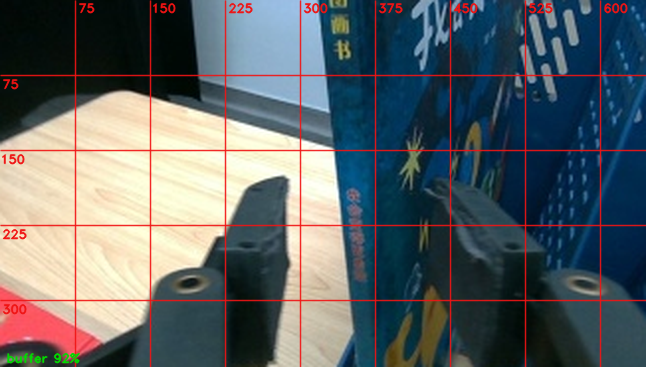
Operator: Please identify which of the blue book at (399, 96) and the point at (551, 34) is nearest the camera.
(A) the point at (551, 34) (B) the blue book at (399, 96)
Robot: B
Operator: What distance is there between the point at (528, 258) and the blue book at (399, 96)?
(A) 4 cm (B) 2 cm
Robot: A
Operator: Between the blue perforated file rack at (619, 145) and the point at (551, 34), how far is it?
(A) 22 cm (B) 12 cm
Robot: B
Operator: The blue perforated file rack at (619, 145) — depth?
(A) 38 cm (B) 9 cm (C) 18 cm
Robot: C
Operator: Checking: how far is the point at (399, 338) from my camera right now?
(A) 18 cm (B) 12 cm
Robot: B
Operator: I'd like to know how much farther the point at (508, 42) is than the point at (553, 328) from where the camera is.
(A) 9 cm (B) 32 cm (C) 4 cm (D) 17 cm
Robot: D
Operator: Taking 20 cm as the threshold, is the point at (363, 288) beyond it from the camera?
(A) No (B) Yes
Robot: A
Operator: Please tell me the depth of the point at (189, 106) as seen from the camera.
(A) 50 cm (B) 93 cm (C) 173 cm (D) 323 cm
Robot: C
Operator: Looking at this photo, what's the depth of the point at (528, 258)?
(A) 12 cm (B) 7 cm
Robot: B
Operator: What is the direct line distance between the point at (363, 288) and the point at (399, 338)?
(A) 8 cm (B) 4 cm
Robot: B
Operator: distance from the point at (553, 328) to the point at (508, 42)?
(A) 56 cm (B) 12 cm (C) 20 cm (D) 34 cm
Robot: C
